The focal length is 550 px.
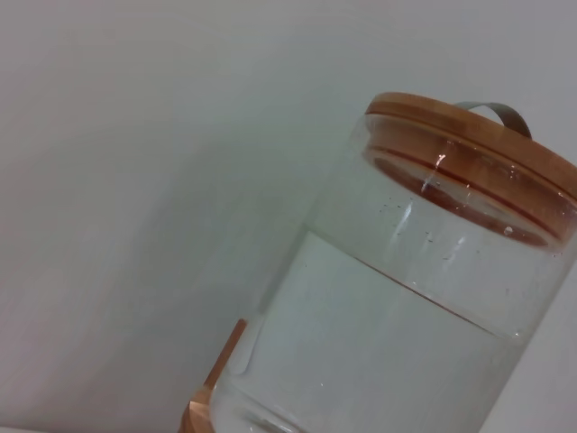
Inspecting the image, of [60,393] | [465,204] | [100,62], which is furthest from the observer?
[60,393]

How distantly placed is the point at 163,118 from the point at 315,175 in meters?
0.128

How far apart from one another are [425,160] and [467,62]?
22.7cm

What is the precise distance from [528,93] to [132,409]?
0.433m

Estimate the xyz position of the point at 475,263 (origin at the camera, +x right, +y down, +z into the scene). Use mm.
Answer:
(95, 22, 272)

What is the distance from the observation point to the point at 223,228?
0.418 m

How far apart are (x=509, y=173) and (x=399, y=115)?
0.202 feet

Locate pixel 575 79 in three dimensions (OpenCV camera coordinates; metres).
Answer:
(0.271, -0.129, 0.513)

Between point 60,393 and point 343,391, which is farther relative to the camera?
point 60,393

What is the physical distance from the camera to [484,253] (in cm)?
27.2

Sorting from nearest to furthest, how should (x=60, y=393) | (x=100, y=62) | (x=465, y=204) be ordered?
(x=465, y=204)
(x=100, y=62)
(x=60, y=393)

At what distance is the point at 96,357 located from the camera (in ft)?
1.330

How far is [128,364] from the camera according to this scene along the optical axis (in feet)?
1.371

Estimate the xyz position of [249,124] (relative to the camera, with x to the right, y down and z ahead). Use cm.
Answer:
(-2.4, -7.0, 40.2)

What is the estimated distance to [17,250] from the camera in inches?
14.20

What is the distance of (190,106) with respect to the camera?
38.2 cm

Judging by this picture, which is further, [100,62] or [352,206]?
[100,62]

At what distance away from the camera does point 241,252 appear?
43.0 cm

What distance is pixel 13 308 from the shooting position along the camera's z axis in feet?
1.213

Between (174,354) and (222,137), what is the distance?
0.175m

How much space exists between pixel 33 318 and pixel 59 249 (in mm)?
52

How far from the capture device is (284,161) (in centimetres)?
42.2

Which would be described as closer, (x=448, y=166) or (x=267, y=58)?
(x=448, y=166)
